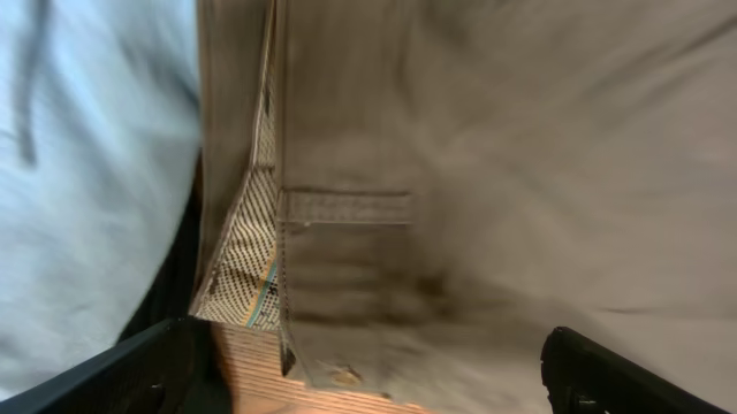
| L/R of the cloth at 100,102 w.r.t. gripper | Left |
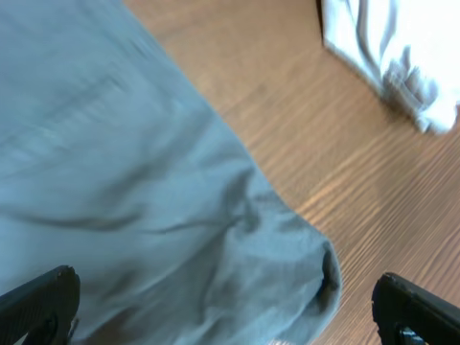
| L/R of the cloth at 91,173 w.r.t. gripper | Left |
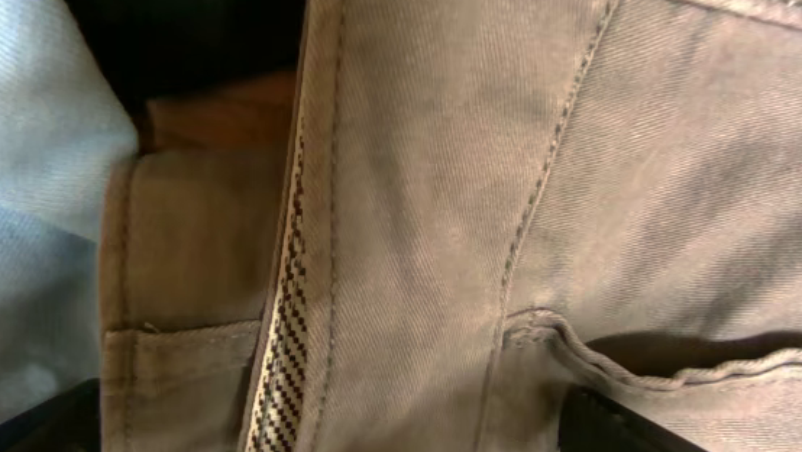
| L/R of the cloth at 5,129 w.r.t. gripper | Left |
